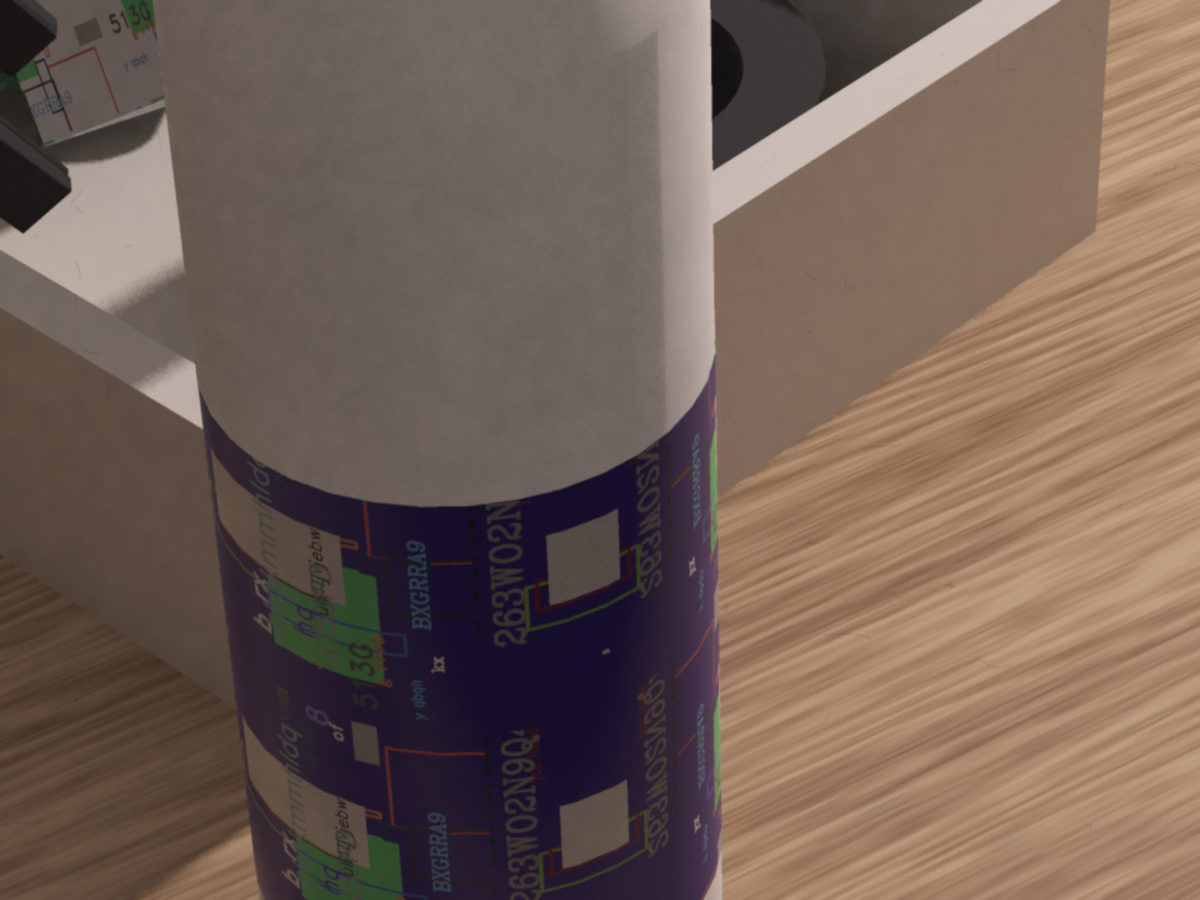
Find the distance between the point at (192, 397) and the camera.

From the lens, the point at (192, 397) is about 0.763 meters away.

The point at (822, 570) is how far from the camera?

The distance between the camera and the point at (822, 570) comes out to 0.831 meters.

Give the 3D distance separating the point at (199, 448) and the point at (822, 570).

Measured in 3D, the distance from the point at (199, 448) to the point at (822, 570) is 0.150 meters.

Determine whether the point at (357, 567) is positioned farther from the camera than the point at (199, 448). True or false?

false

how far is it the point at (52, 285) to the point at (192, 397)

The Euclidean distance from the point at (52, 285) to the point at (192, 397) measures 0.052 meters.

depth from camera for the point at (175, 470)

In camera coordinates, the point at (175, 470) has a depth of 0.770 meters.

